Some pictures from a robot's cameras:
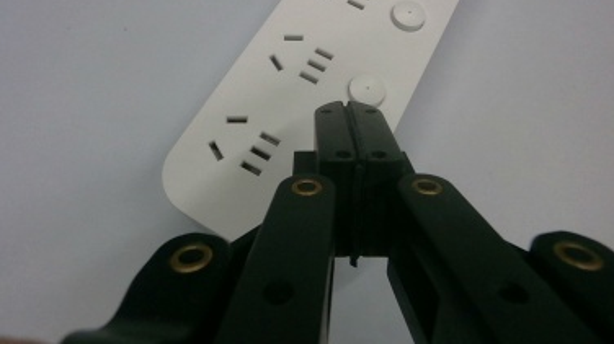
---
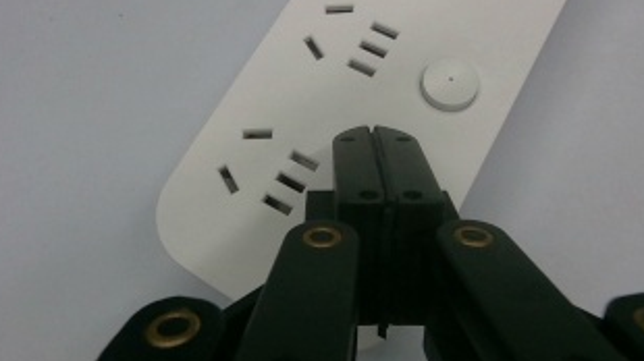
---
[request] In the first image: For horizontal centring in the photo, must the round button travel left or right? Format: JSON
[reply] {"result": "left"}
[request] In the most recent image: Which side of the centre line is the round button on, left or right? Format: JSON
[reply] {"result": "right"}
